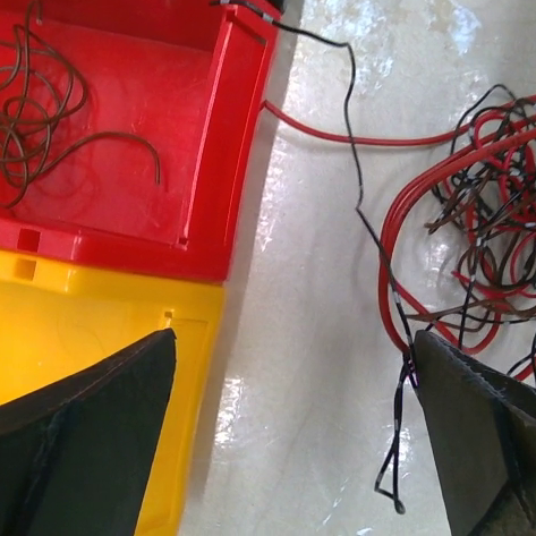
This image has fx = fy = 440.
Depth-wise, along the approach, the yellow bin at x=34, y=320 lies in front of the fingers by 1.9 inches.
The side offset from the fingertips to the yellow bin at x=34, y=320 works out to 5.3 inches left.
